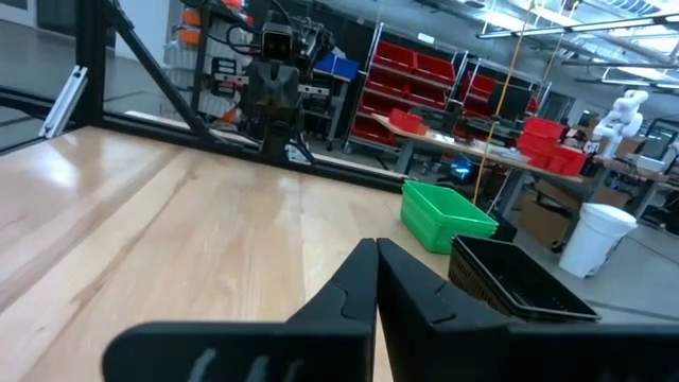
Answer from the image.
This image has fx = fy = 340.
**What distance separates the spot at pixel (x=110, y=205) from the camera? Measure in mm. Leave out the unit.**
422

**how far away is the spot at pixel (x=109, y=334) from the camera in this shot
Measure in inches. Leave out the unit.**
10.2

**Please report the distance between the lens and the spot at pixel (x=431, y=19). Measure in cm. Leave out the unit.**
452.3

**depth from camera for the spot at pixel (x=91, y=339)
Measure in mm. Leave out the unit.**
251

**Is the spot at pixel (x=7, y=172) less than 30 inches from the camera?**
Yes

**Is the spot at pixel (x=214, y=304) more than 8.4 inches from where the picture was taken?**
Yes

